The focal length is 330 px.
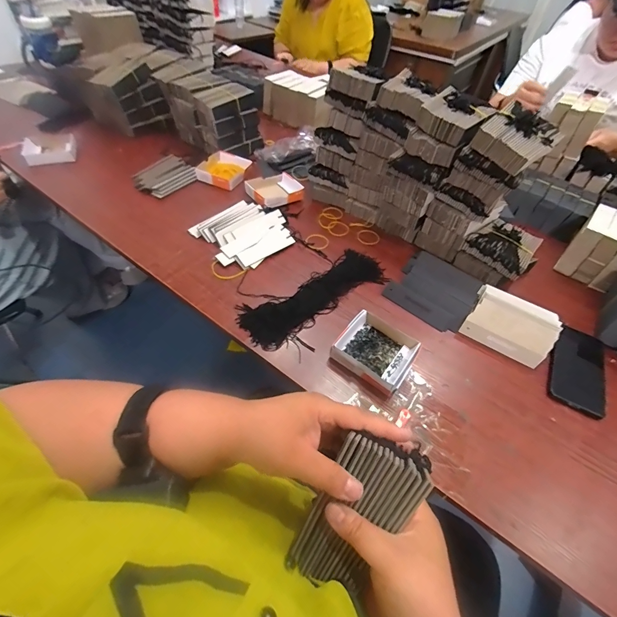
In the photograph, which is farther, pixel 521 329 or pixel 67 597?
pixel 521 329

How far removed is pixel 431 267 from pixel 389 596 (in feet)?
1.747

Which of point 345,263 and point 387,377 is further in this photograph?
point 345,263

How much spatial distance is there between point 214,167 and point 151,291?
0.759 meters

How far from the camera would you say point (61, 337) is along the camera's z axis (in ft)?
4.175

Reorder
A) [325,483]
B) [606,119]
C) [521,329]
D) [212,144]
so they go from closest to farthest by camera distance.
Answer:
[325,483] → [521,329] → [212,144] → [606,119]

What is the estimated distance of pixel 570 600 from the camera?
2.787 feet

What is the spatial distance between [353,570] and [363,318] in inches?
13.68

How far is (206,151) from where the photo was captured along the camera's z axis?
0.905 metres

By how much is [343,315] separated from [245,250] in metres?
0.237

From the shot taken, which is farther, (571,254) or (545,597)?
(545,597)

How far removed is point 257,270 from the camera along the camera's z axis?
0.632 metres

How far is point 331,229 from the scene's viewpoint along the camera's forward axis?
74.1 centimetres

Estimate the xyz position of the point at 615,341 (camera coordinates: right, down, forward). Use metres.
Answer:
(0.527, 0.056, 0.562)

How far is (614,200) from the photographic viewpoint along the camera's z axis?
0.794 meters

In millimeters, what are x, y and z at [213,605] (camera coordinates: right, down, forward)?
(-51, 160, 179)

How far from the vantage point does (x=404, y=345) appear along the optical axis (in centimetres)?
54.3

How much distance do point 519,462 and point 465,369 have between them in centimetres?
14.2

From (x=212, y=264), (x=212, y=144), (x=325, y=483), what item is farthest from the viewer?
(x=212, y=144)

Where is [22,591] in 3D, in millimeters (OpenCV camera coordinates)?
(-135, 133, 157)

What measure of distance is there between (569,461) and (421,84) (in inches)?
26.45

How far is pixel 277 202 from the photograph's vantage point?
75.9 cm

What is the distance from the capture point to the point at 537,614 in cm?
89.6
